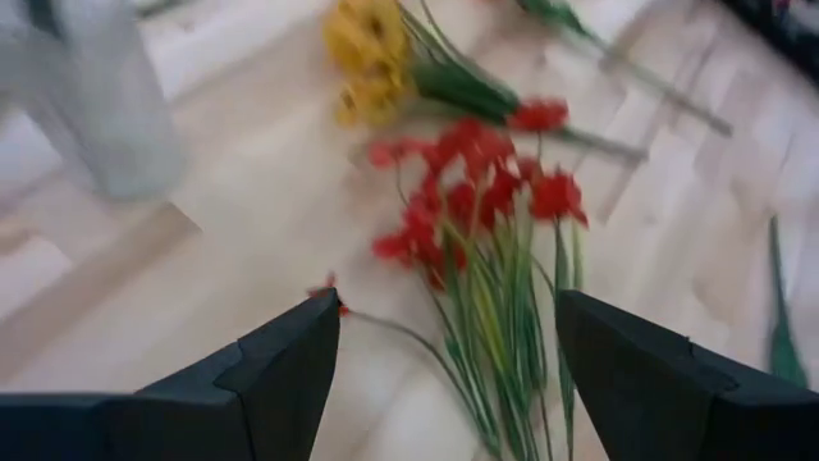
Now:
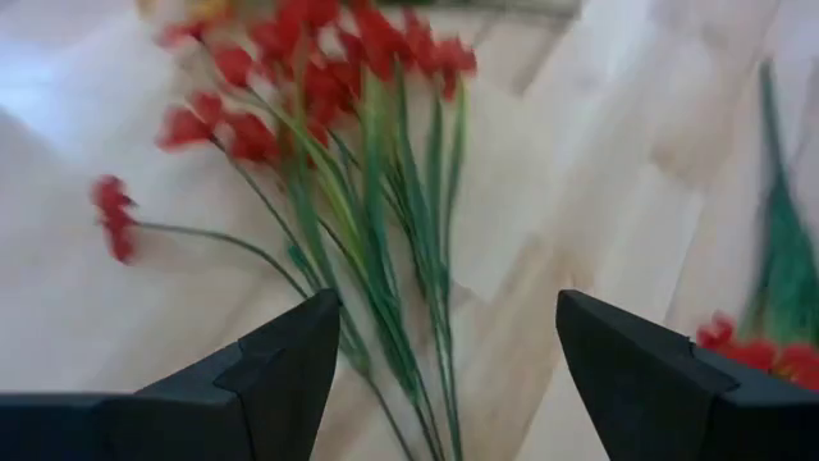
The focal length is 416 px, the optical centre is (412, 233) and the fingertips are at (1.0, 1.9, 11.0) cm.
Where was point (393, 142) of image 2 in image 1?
[528, 257]
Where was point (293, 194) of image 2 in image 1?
[456, 295]
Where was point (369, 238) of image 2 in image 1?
[507, 338]
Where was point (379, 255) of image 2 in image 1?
[515, 355]
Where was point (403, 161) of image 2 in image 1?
[533, 275]
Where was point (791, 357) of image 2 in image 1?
out of view
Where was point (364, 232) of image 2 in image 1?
[504, 332]
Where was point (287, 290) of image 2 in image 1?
[441, 375]
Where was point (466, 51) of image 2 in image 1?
[577, 189]
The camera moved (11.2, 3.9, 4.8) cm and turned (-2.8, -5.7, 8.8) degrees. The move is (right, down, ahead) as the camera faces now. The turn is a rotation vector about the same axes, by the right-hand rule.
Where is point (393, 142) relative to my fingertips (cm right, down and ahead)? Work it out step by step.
In image 1: (528, 257)
Lens distortion: small
Without the rotation = (528, 257) rotated by (2.8, 5.7, -8.8) degrees = (575, 215)
Disparity in x = 575 - 393 = 182 px
Pixels from centre = 575 - 412 = 163 px
Depth = (focal length · move right - pixels from centre · move ahead) / disparity = (416 · 11.2 - 163 · 4.8) / 182 = (4659.2 - 782.4) / 182 = 3876.8 / 182 = 21.3 cm
Right of the camera = (x - centre x) · depth / focal length = (393 - 412) · 21.3 / 416 = -1.0 cm
Down from the camera = (y - centre y) · depth / focal length = (142 - 233) · 21.3 / 416 = -4.7 cm
From the fingertips = (right, down, depth) - fingertips = (-1.0, -4.7, 21.3) - (1.0, 1.9, 11.0) = (-2.0, -6.6, 10.3) cm
Would closing now pinch that exact spot? no
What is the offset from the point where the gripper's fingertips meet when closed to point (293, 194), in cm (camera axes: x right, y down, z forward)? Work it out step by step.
In image 1: (456, 295)
Lens distortion: small
Without the rotation = (456, 295) rotated by (2.8, 5.7, -8.8) degrees = (505, 265)
Disparity in x = 505 - 293 = 212 px
Pixels from centre = 505 - 412 = 93 px
Depth = (focal length · move right - pixels from centre · move ahead) / disparity = (416 · 11.2 - 93 · 4.8) / 212 = (4659.2 - 446.4) / 212 = 4212.8 / 212 = 19.9 cm
Right of the camera = (x - centre x) · depth / focal length = (293 - 412) · 19.9 / 416 = -5.7 cm
Down from the camera = (y - centre y) · depth / focal length = (194 - 233) · 19.9 / 416 = -1.9 cm
From the fingertips = (right, down, depth) - fingertips = (-5.7, -1.9, 19.9) - (1.0, 1.9, 11.0) = (-6.7, -3.8, 8.9) cm
Would closing now pinch that exact spot? no
